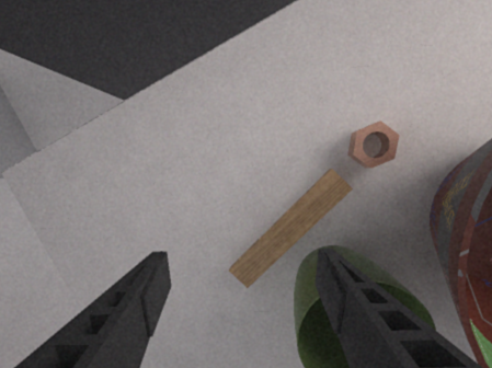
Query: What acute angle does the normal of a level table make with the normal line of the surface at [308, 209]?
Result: ~0°
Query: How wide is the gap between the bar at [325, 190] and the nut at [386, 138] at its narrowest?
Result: ~2.2 cm
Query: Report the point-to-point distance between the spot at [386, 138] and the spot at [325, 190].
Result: ~7.3 cm
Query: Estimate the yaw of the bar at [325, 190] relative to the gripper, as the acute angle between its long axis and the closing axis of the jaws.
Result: ~46°
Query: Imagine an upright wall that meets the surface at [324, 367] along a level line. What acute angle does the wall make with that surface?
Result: ~1°
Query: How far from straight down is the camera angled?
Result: ~7°
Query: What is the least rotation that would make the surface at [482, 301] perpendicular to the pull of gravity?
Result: ~67°
